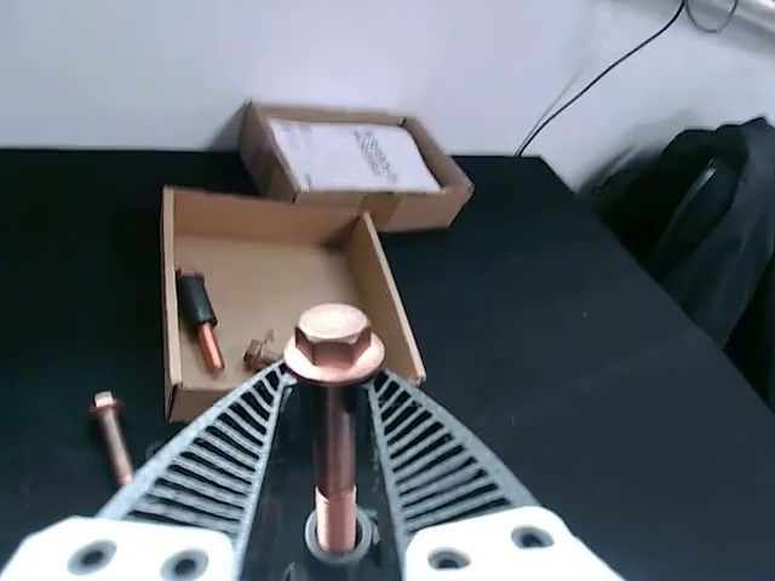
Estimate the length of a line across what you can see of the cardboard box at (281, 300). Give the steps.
Physical span ≈ 15.8 cm
Edges: (164, 304), (399, 297)
Apparent span = √((399 - 164)² + (304 - 297)²) = 235 px
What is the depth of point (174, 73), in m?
0.404
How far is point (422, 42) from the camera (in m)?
0.498
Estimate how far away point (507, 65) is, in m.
0.575
